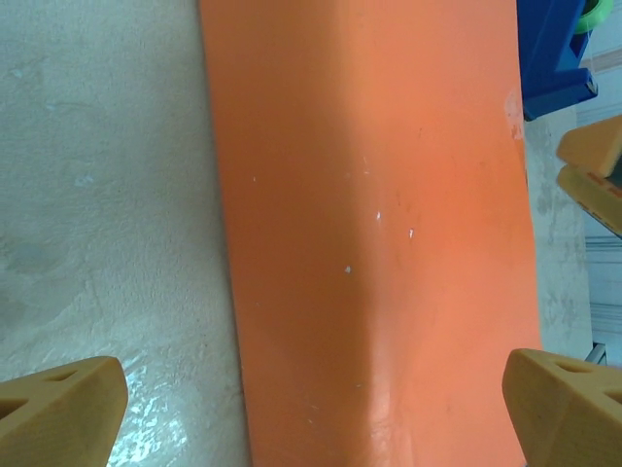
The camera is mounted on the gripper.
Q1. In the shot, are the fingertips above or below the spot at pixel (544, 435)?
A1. Above.

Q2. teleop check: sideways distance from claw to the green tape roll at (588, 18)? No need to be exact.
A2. Right by 10 in.

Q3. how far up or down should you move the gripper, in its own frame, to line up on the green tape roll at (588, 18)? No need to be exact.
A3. Up by 4 in.

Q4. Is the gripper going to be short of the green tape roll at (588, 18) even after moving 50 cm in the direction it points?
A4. No.

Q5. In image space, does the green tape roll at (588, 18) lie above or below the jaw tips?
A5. Above.

